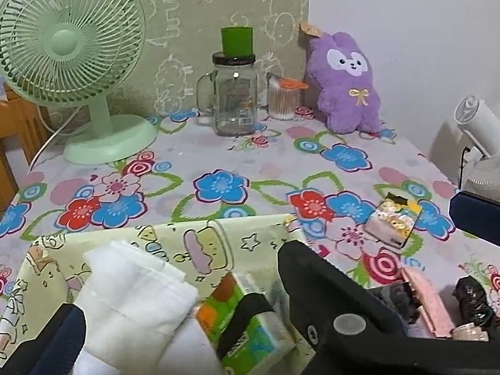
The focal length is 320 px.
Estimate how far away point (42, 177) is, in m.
0.487
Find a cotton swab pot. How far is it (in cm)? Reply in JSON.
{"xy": [284, 99], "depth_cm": 57.5}
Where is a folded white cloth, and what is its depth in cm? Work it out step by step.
Location: (139, 313)
Edge pixels: (85, 281), (174, 336)
Size in the image = √((174 - 85)² + (336 - 281)²) = 105 px
Real size ≈ 7.0 cm
Depth = focal length × real size / size in the image = 320 × 7.0 / 105 = 21.3 cm
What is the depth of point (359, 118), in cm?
53.3
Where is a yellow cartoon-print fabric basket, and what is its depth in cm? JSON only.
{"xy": [149, 235], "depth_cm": 22.3}
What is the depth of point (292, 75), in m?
0.626
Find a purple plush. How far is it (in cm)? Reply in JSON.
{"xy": [346, 78], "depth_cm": 52.0}
